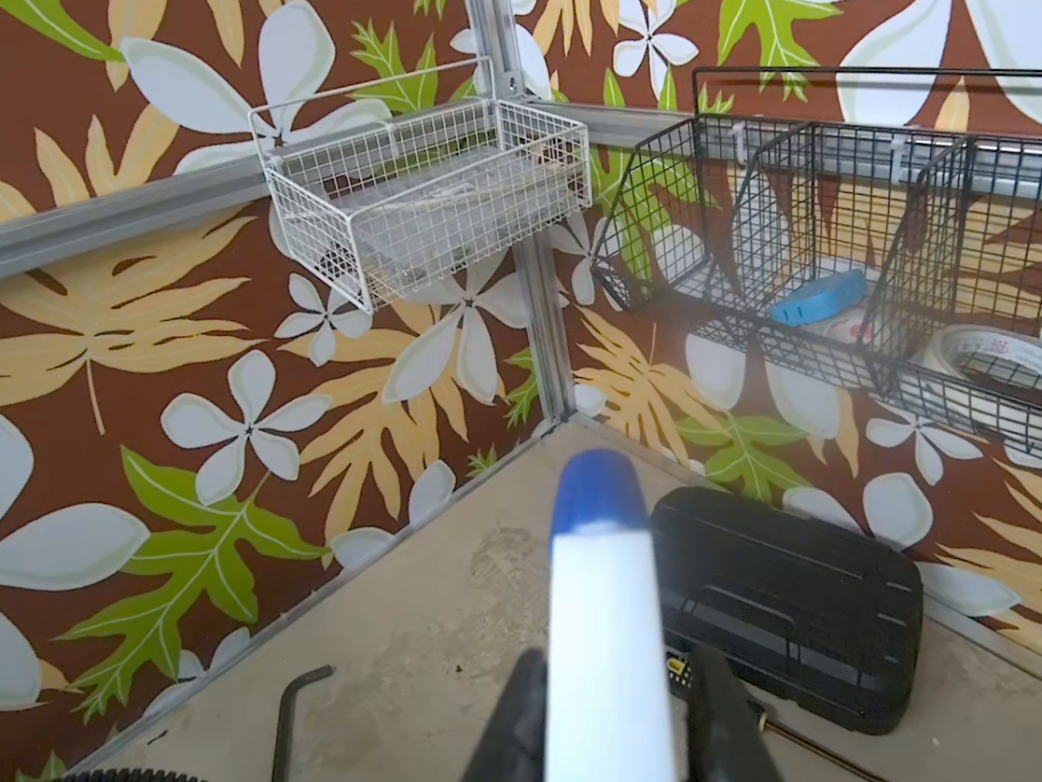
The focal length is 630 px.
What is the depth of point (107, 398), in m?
0.53
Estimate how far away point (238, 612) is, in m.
0.67
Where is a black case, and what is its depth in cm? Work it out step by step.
Pixel: (787, 592)
Endpoints: (756, 685), (808, 518)
Span in pixels = sqrt((808 - 756)**2 + (685 - 518)**2) = 175 px
Actual span ~ 14.3 cm
Depth = focal length * actual span / span in pixels = 630 * 14.3 / 175 = 51.5 cm
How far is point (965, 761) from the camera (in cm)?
46.8
